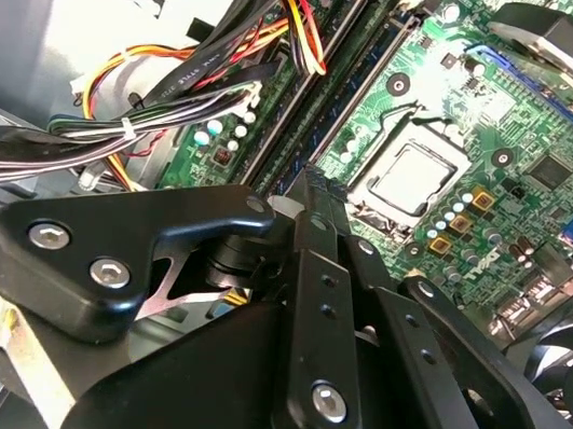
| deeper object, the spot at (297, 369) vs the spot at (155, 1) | The spot at (155, 1) |
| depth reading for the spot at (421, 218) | 9.9 inches |
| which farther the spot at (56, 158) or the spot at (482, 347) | The spot at (56, 158) |
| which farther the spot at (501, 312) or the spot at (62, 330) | The spot at (501, 312) |
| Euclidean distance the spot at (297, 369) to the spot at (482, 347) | 2.4 inches |
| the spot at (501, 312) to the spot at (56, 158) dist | 11.1 inches |
